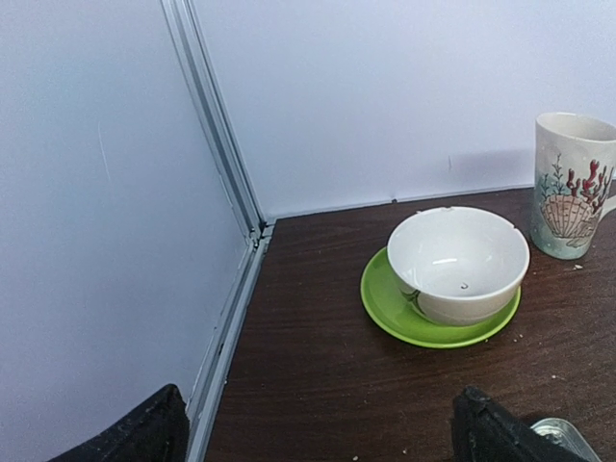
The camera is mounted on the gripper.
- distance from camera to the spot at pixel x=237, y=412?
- 0.237 meters
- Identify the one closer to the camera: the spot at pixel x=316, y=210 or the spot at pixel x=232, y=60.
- the spot at pixel x=232, y=60
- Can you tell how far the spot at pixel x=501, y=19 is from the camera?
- 0.310 meters
